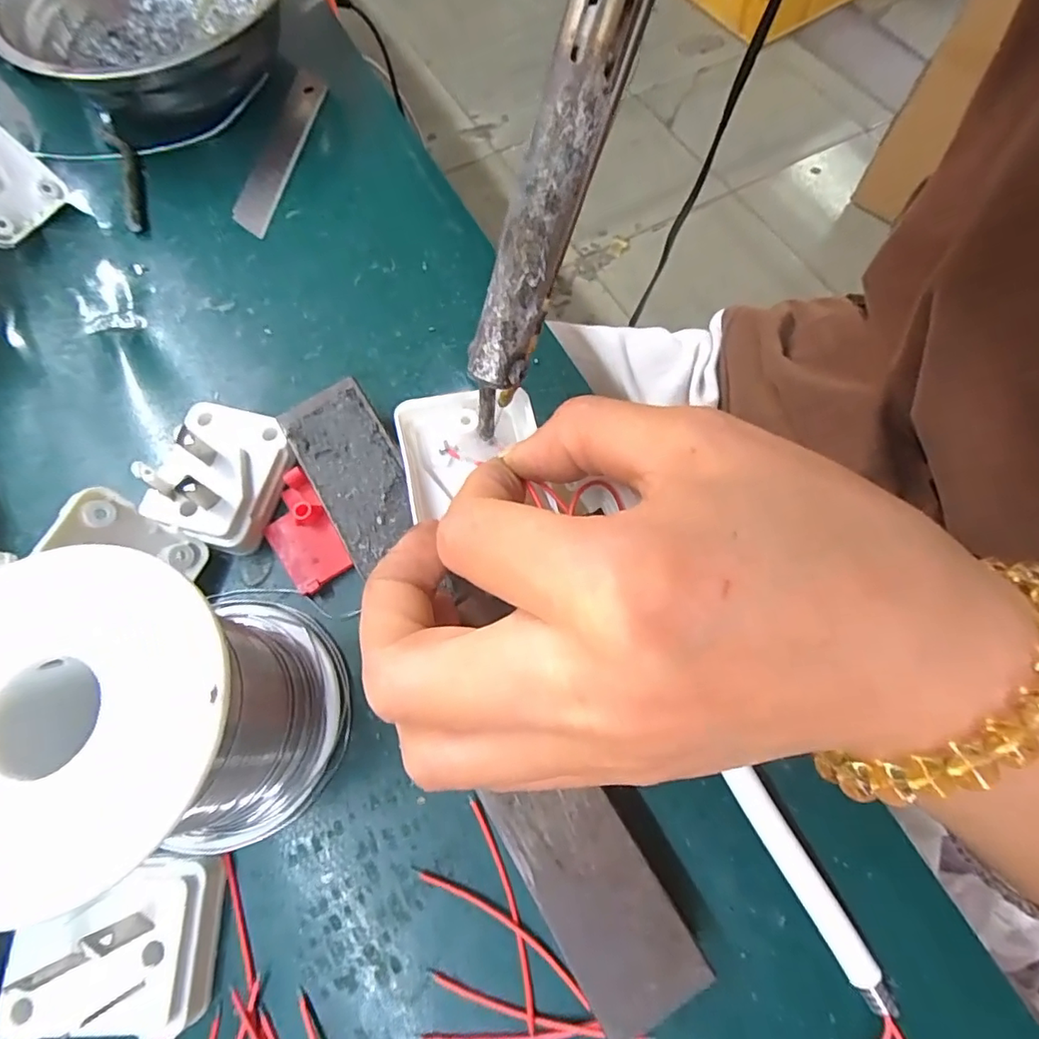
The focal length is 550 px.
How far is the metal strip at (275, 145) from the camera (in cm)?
24.7
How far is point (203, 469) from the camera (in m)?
0.17
